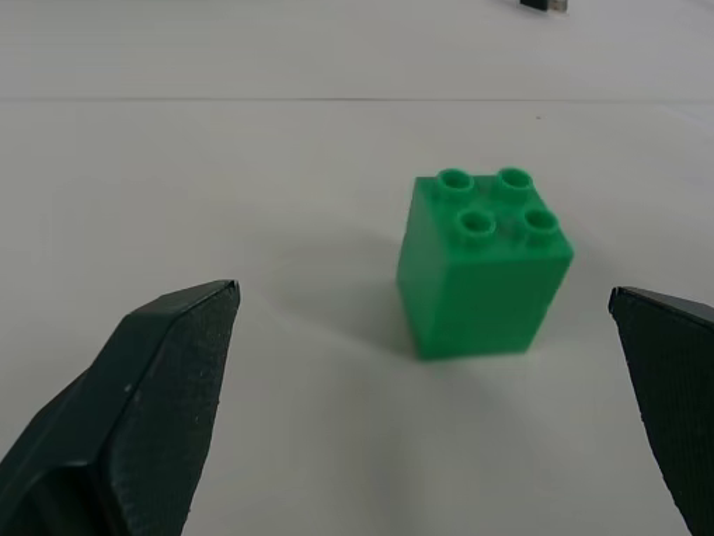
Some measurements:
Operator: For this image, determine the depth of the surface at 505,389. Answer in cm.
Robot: 14 centimeters
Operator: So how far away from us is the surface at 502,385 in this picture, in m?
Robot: 0.14 meters
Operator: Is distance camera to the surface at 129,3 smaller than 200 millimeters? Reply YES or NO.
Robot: NO
